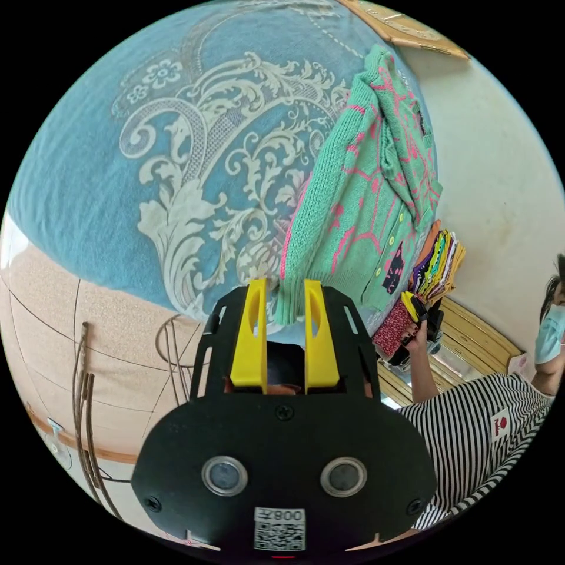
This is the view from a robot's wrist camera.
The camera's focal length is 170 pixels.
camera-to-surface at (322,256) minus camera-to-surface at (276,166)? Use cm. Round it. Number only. 13
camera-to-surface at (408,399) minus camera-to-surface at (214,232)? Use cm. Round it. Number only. 145
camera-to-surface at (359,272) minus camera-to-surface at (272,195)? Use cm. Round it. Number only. 26
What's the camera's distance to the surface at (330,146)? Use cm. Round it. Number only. 20
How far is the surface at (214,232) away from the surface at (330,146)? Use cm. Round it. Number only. 22
